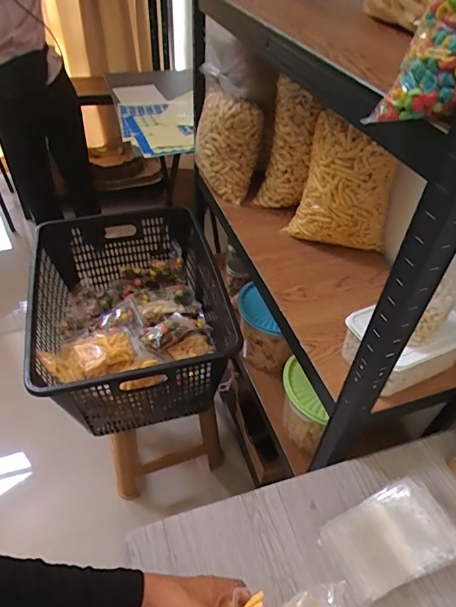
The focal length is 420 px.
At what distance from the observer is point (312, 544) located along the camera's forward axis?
0.630m

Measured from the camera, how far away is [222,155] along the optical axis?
106.2 cm

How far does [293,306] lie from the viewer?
864 millimetres

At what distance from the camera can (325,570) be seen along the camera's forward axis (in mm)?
585

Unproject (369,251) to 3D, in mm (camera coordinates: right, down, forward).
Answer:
(334, -122, 980)

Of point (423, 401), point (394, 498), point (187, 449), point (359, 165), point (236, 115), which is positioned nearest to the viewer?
point (394, 498)

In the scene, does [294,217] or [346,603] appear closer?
[346,603]

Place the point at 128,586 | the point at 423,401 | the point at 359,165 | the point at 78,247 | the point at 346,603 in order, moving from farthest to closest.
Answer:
the point at 78,247 → the point at 359,165 → the point at 423,401 → the point at 346,603 → the point at 128,586

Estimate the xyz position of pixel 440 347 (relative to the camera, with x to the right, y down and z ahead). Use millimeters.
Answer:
(337, 70, 660)

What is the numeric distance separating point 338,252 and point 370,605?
0.675 metres

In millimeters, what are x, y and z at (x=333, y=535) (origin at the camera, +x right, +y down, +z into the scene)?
(155, 340, 611)

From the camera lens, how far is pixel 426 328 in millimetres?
643

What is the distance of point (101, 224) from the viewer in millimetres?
1199

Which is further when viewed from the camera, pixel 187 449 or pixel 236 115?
pixel 187 449

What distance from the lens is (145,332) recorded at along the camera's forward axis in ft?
3.333

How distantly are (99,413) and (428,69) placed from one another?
2.800 feet

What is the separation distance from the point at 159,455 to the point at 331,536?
2.654 feet

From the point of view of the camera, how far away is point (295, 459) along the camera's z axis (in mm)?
996

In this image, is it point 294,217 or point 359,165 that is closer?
point 359,165

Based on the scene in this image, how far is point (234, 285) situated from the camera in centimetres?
135.9

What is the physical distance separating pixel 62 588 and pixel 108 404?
1.559 feet

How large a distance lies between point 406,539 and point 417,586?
59 millimetres

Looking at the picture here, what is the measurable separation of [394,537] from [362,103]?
23.62 inches
